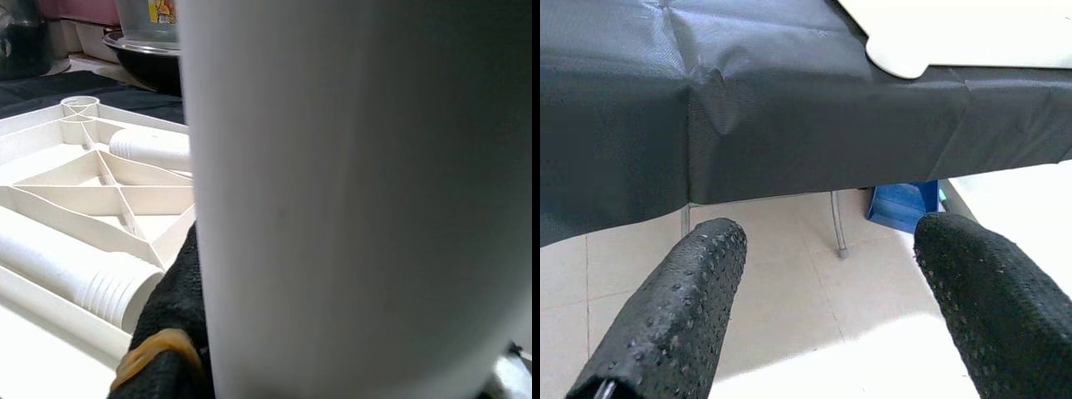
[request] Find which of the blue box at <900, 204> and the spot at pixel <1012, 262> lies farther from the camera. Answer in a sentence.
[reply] When the blue box at <900, 204> and the spot at pixel <1012, 262> are compared by camera distance, the farther is the blue box at <900, 204>.
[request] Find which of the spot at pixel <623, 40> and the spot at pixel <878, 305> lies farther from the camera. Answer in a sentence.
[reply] When the spot at pixel <623, 40> and the spot at pixel <878, 305> are compared by camera distance, the farther is the spot at pixel <878, 305>.
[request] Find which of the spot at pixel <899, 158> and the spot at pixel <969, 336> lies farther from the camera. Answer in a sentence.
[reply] When the spot at pixel <899, 158> and the spot at pixel <969, 336> are compared by camera distance, the farther is the spot at pixel <899, 158>.
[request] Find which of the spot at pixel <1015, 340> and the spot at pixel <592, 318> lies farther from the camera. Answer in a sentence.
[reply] When the spot at pixel <1015, 340> and the spot at pixel <592, 318> are compared by camera distance, the farther is the spot at pixel <592, 318>.
